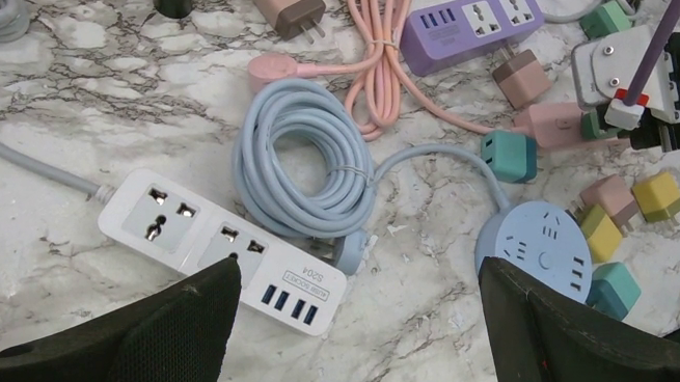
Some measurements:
With image x growing to the right, if the target is the yellow plug @ (657, 192) and the gripper is at the white power strip @ (159, 218), is the error (target x minus gripper x) negative or positive? Positive.
To slide the yellow plug @ (657, 192) horizontally in the image until it touches the white power strip @ (159, 218), which way does the yellow plug @ (657, 192) move, right or left? Left.
If this image loads line by line from the bottom up, which of the teal plug @ (508, 147) or the white power strip @ (159, 218) appears on screen first? The white power strip.
Going by the picture, should the teal plug @ (508, 147) be shifted right or left to make it less off-centre? Left.
If the camera faces along -z, as in OpenGL, which would have the larger z coordinate, the white power strip @ (159, 218) or the teal plug @ (508, 147)? The white power strip.
If a fog effect that thickens with distance were added to this image, which of the teal plug @ (508, 147) or the white power strip @ (159, 218) would look more washed out? The teal plug.
